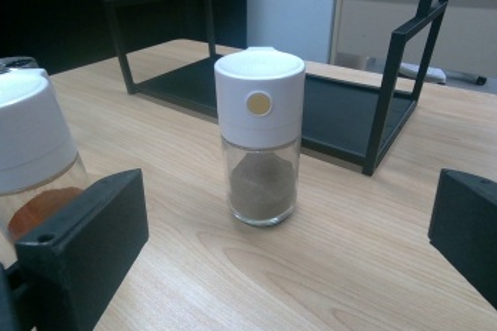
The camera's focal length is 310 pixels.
If a crop box centered on the spice jar at (260, 73) were slid until it was centered on the white flip cap at (16, 143), would it slide left or right?
[A] right [B] left
Answer:
B
In a top-to-bottom list of what's in the photo, would the spice jar at (260, 73) be placed after the white flip cap at (16, 143)?
[A] yes [B] no
Answer:
B
